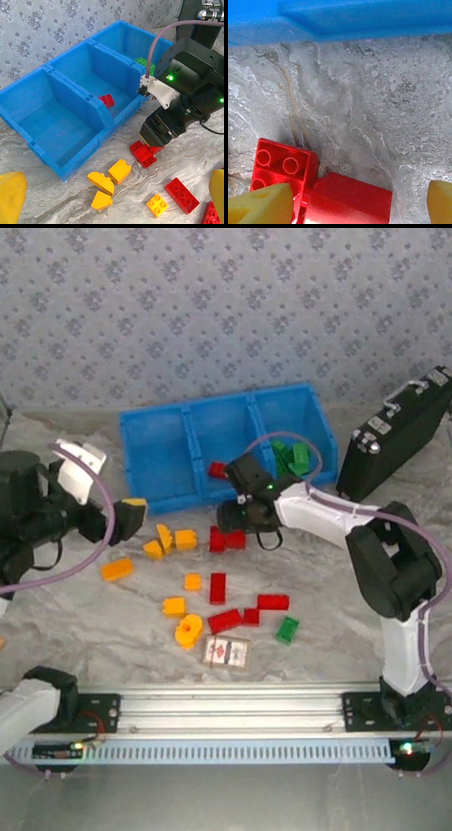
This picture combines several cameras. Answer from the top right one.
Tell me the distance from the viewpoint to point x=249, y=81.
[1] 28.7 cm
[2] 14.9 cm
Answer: [2] 14.9 cm
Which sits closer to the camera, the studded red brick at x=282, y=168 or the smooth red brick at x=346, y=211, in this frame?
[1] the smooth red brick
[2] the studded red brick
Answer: [1] the smooth red brick
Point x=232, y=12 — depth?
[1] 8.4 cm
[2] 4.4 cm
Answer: [1] 8.4 cm
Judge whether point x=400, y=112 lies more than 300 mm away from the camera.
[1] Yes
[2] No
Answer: [2] No
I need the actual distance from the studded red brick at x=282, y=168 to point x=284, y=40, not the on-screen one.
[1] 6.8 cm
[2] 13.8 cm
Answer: [1] 6.8 cm
